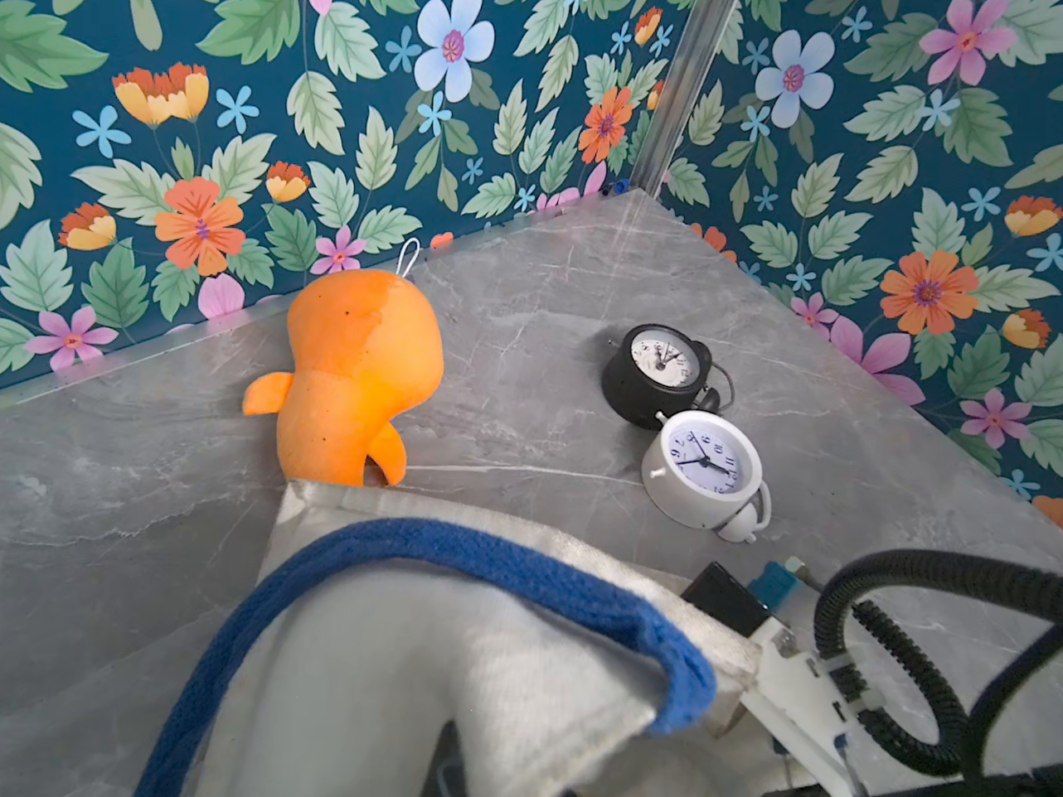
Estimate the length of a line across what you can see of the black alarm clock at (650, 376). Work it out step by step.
True span ≈ 10.1 cm
Opposite edges: (603, 391), (711, 357)
Apparent span = sqrt((711 - 603)^2 + (391 - 357)^2) = 113 px
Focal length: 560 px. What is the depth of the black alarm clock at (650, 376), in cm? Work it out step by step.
Depth = focal length * true span / apparent span = 560 * 10.1 / 113 = 50.1 cm
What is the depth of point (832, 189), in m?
0.606
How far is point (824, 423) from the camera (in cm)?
55.8
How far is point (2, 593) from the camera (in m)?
0.352
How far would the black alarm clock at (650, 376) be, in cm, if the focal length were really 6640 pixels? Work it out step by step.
Depth = focal length * true span / apparent span = 6640 * 10.1 / 113 = 593.5 cm
